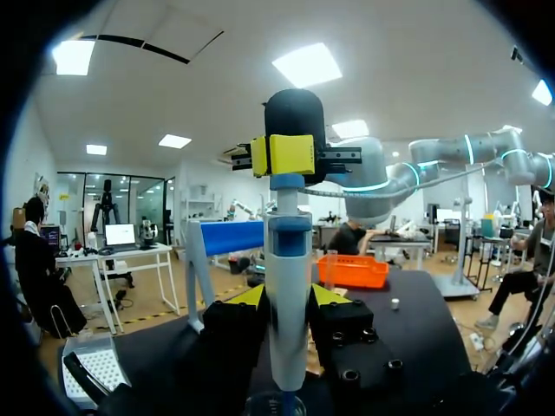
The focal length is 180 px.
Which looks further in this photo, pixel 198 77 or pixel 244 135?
pixel 244 135

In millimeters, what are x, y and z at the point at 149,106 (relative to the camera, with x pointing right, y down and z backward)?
(-2010, -1632, -1763)

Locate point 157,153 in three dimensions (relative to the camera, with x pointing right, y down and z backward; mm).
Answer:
(-3224, -1582, -3577)

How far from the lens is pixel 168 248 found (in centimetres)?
153.1

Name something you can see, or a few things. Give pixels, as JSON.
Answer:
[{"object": "small clear glass beaker", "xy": [273, 404]}]

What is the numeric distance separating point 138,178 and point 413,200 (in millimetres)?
8201

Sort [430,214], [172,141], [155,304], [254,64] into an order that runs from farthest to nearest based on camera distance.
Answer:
[430,214], [172,141], [155,304], [254,64]

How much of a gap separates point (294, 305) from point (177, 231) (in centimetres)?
517.3

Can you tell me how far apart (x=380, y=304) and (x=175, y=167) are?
5.615 metres

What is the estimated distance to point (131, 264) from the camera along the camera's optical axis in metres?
2.736

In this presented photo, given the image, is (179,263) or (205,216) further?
(205,216)

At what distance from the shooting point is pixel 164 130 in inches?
101.60

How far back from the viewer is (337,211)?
5539 mm

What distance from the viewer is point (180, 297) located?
194.2 cm

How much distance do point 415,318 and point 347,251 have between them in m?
1.497

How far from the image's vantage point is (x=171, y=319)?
1403 mm

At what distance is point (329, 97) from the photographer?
2.118m

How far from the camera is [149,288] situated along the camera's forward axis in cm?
201.7
